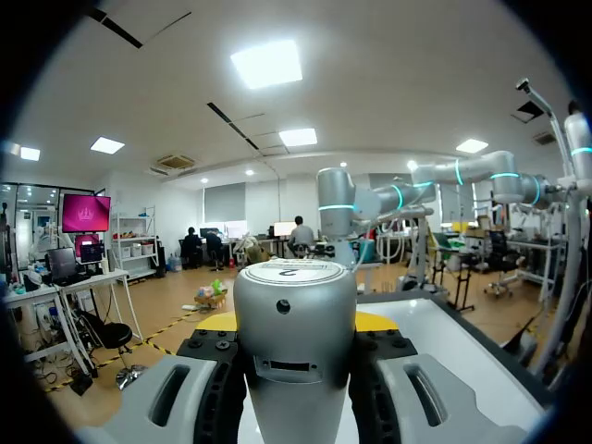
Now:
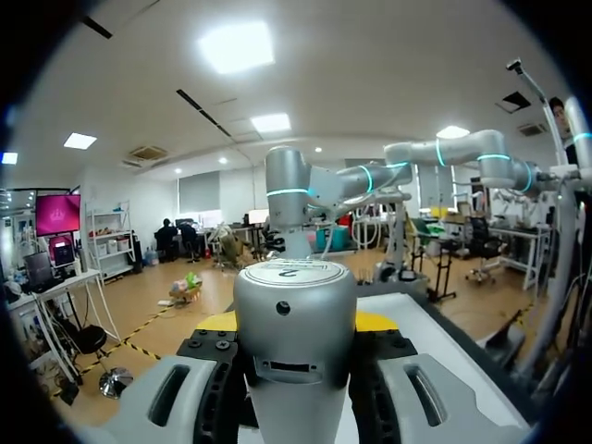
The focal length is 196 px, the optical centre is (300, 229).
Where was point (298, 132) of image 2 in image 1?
[324, 147]
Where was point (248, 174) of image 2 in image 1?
[274, 186]
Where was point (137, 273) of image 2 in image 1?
[160, 277]
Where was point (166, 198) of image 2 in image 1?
[191, 206]
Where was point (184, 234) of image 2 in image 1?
[209, 243]
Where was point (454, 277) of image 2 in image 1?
[473, 291]
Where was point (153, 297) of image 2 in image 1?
[175, 301]
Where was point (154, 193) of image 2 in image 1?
[180, 201]
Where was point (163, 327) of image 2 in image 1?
[185, 330]
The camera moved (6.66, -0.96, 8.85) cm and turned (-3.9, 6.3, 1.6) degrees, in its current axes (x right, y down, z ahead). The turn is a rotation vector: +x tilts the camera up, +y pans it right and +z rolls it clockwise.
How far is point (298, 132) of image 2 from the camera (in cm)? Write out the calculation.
Match in image 1: (324, 147)
Lens distortion: too large to triangulate
Depth by eye ≈ 351.7 cm
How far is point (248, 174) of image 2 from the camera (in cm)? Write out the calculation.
Match in image 1: (274, 186)
Lens distortion: small
Corrected for the turn = (274, 186) rotated by (3.9, -6.3, -1.6) degrees = (250, 172)
Shift in x = 250 - 248 = 2 px, too small to triangulate
Depth by eye ≈ 490.9 cm
